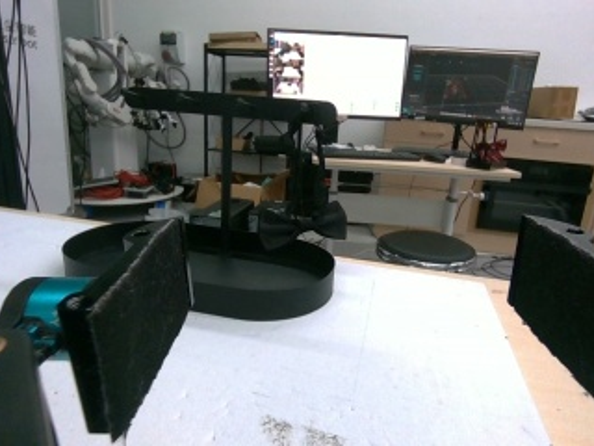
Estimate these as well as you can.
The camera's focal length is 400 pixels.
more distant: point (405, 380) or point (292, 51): Point (292, 51)
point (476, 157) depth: 1.60 meters
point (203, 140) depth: 3.46 meters
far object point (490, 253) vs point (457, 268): Point (490, 253)
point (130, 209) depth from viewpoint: 2.93 meters
